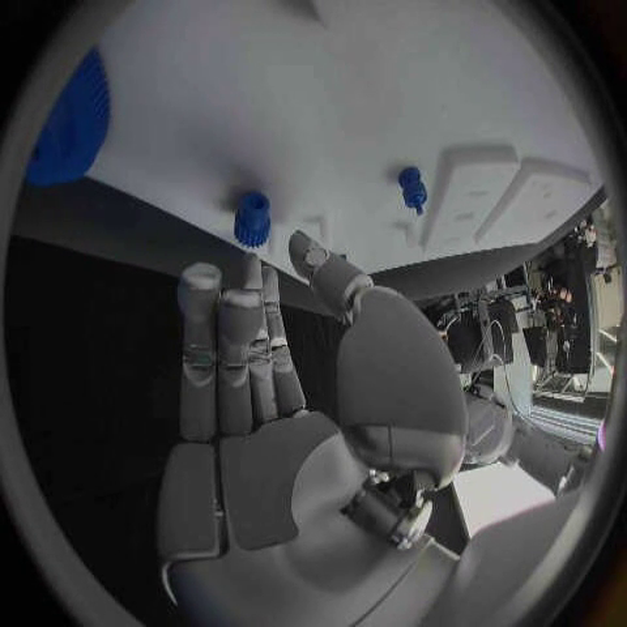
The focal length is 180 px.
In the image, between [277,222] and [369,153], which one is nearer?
[369,153]

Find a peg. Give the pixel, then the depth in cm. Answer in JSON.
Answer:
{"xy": [413, 187], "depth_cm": 7.8}

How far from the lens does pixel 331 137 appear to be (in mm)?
65

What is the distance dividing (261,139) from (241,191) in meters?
0.033

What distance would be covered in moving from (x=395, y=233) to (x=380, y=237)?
14 millimetres

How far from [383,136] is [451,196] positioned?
0.063m

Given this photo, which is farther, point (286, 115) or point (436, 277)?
point (436, 277)

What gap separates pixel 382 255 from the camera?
190 millimetres

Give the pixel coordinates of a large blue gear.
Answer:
[65, 118]

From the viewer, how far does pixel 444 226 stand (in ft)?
0.387

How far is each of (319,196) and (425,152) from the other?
0.066 meters

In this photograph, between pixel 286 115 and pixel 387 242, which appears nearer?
pixel 286 115

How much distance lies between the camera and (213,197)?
0.088m

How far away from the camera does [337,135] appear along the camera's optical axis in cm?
6.4

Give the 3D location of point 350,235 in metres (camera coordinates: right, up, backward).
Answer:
(0.038, 0.055, -0.148)

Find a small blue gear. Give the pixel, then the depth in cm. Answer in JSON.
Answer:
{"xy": [251, 217], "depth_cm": 8.4}

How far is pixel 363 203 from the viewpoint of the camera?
4.30 inches

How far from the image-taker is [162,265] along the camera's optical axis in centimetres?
15.7

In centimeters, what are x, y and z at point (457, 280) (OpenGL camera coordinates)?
(35.2, 6.1, -32.4)

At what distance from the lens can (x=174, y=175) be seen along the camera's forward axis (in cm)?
6.5
